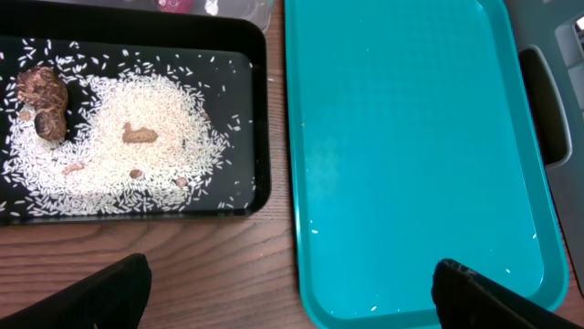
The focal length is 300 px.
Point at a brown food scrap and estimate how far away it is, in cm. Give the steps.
Pixel: (144, 135)
Edges: (124, 132), (156, 137)
Size in the image = √((156 − 124)² + (137 − 132)²) = 32 px
Real size ≈ 2.9 cm
Distance = focal length × real size / size in the image = 300 × 2.9 / 32 = 27.2 cm
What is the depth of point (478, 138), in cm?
35.1
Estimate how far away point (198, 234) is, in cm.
27.0
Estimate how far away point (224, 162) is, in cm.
28.6
